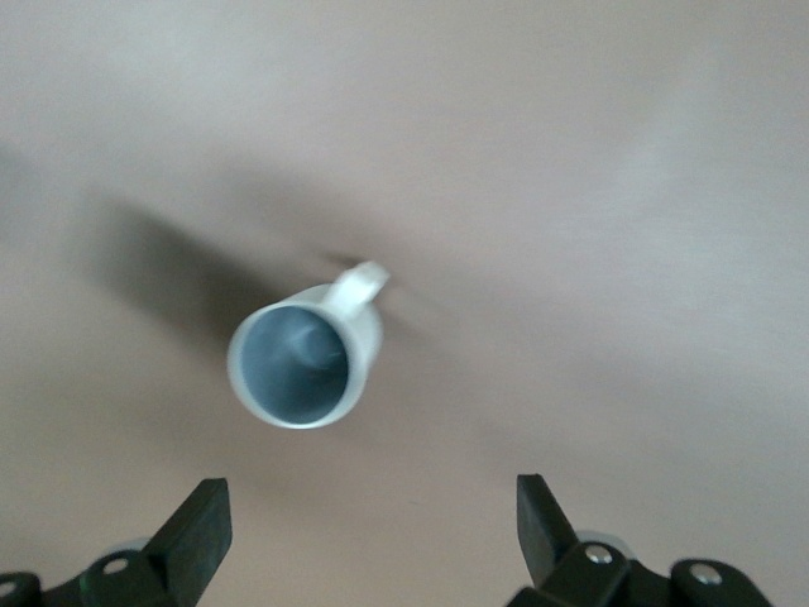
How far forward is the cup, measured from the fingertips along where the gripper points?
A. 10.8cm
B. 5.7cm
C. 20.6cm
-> C
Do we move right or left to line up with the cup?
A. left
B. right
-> A
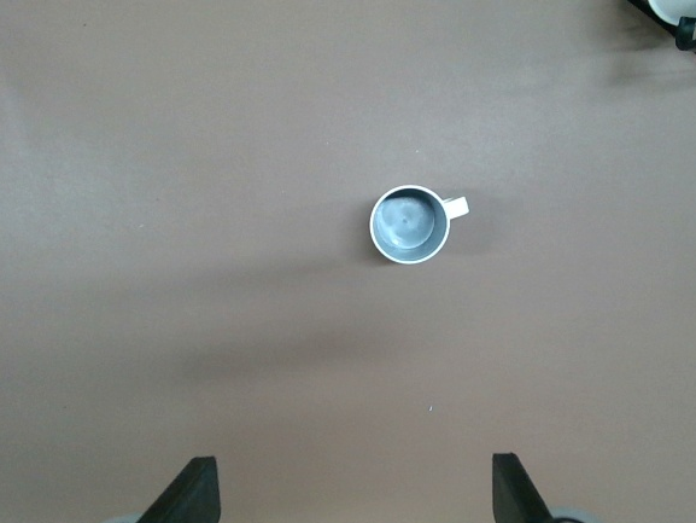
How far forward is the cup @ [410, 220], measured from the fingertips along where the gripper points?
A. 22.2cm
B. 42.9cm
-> B
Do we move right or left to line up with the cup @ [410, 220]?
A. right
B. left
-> A
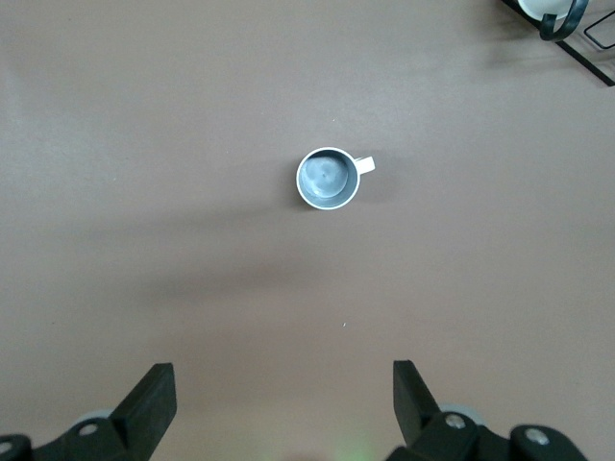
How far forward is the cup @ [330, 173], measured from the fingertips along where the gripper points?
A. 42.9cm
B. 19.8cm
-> A
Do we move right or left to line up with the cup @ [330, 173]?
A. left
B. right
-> B
